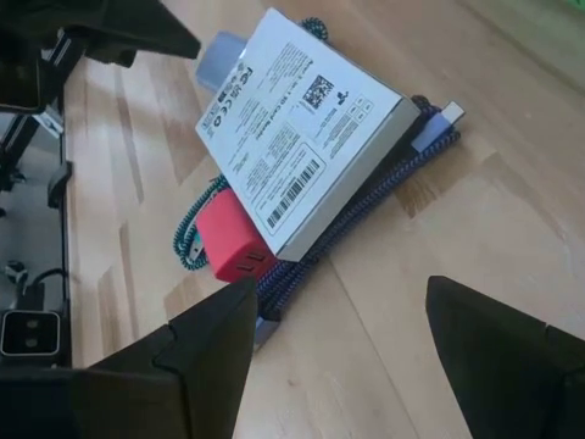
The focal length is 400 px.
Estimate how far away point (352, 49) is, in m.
0.223
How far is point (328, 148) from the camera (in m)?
0.165
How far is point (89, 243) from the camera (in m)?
0.388
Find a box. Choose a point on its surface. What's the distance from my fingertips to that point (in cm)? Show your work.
Where the fingertips would meet: pixel (344, 290), depth ≈ 10.9 cm
Box: pixel (302, 122), depth ≈ 17.8 cm
Forward = object depth − fingertip depth = 17.8 − 10.9 = 6.9 cm
Right of the fingertips ≈ -1.2 cm
Down from the fingertips ≈ -6.3 cm
Total distance = √(forward² + right² + down²) = √(6.9² + (-1.2)² + (-6.3)²) = 9.4 cm
